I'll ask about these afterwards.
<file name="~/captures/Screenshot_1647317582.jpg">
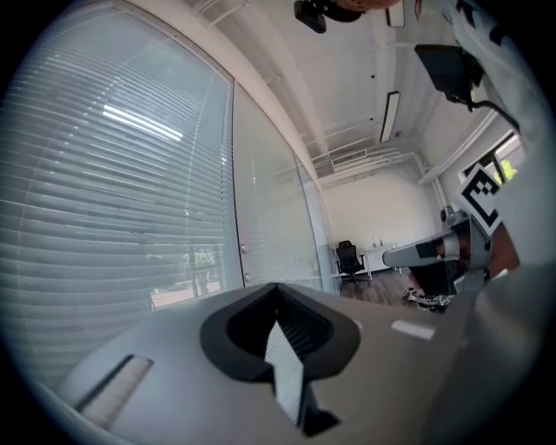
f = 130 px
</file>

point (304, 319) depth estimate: 0.068 m
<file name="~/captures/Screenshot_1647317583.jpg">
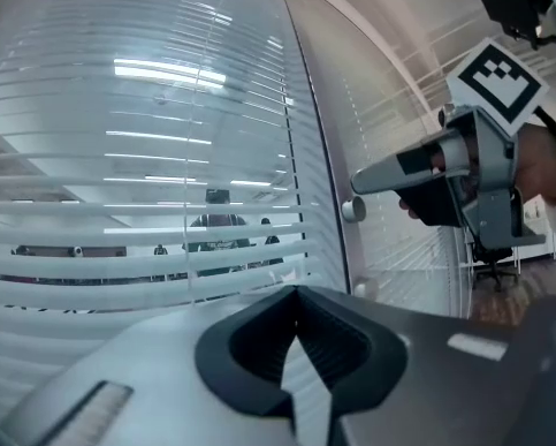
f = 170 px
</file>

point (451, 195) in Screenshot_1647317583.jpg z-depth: 0.117 m
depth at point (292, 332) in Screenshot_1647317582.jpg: 0.075 m
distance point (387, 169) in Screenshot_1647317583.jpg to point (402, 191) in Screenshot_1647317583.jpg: 0.039 m
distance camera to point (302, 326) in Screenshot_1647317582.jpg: 0.069 m
